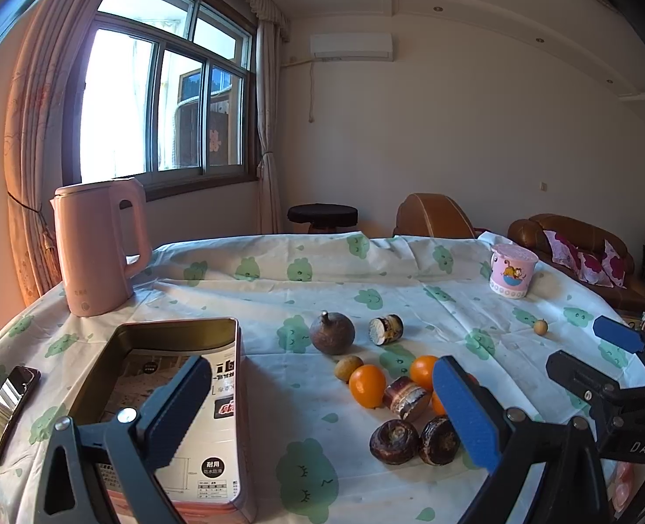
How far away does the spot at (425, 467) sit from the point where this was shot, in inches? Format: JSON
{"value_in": 5.8}

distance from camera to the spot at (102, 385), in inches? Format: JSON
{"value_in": 6.8}

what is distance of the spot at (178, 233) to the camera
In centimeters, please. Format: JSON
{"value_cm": 144.3}

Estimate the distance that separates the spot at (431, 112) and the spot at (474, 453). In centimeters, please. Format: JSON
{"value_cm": 275.0}

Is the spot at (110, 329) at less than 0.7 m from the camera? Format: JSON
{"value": true}

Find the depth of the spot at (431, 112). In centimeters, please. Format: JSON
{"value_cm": 213.0}

